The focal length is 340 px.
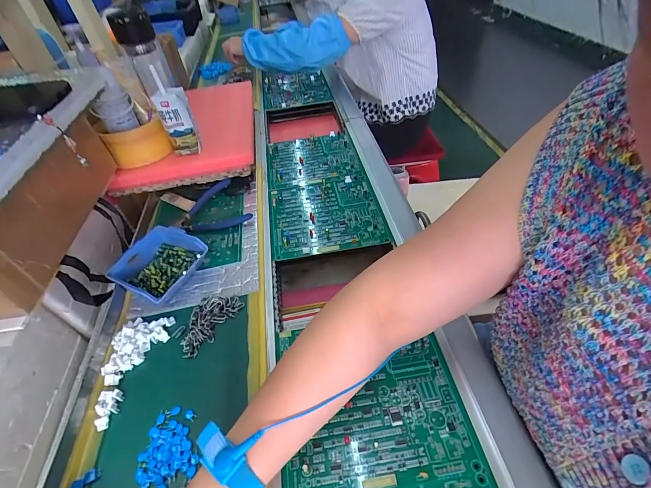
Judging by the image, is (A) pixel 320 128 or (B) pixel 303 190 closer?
(B) pixel 303 190

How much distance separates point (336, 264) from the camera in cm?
63.2

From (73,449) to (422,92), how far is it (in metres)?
1.11

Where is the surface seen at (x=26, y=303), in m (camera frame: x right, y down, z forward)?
(-0.317, 0.063, 0.357)

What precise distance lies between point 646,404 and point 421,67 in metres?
1.02

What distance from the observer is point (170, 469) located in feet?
1.05

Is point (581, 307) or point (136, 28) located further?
point (136, 28)

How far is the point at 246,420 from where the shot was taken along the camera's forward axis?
0.28m

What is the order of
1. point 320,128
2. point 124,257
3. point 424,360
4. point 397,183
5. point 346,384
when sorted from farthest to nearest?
point 320,128
point 397,183
point 124,257
point 424,360
point 346,384

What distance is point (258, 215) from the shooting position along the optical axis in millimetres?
567

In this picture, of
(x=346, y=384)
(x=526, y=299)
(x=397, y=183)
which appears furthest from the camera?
(x=397, y=183)

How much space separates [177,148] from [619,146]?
60.2cm

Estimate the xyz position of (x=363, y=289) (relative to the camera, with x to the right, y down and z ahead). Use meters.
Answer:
(0.036, 0.042, 0.316)

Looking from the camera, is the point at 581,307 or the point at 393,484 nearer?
the point at 581,307

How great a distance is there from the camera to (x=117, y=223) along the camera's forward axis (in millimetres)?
534

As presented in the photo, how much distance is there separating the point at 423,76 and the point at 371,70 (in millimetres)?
162

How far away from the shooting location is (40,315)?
0.42 meters

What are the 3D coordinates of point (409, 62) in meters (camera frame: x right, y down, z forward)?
(0.240, -0.524, 0.970)

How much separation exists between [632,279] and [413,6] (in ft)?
3.19

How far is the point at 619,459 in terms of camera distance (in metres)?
0.23

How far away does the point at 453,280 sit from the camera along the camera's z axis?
11.04 inches

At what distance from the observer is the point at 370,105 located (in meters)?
1.07

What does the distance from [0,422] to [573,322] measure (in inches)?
20.92
